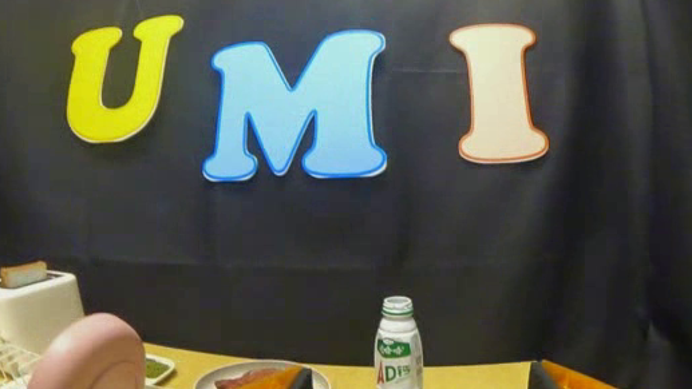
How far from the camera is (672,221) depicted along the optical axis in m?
0.621

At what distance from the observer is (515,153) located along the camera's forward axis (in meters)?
0.724

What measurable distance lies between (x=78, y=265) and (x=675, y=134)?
1.233 metres

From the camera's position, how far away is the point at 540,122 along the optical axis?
0.723 m

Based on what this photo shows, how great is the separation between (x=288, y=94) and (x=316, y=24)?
171mm

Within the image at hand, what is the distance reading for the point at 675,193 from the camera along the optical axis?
61.6cm

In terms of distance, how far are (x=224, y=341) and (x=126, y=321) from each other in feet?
0.765

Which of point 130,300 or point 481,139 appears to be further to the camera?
point 130,300

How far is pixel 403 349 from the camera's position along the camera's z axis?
0.489 metres

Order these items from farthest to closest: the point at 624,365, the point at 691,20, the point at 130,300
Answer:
the point at 130,300 > the point at 624,365 > the point at 691,20

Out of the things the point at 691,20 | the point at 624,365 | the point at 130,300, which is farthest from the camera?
the point at 130,300

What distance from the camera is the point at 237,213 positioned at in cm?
78.7

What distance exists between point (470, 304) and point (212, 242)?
48.4 cm

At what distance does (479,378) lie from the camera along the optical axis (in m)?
0.617

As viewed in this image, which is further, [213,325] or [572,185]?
[213,325]

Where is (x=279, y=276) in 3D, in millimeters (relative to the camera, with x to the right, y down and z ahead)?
(-123, 165, 768)

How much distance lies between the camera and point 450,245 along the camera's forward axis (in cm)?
73.0

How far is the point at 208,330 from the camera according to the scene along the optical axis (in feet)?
2.559

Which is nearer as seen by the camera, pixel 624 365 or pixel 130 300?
pixel 624 365

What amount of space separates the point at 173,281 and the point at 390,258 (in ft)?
1.390

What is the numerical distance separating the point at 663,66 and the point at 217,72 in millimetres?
864

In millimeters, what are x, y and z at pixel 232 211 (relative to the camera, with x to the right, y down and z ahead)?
(-211, 36, 788)

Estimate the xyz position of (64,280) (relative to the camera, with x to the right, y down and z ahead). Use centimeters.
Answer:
(-51.8, 16.9, 66.0)
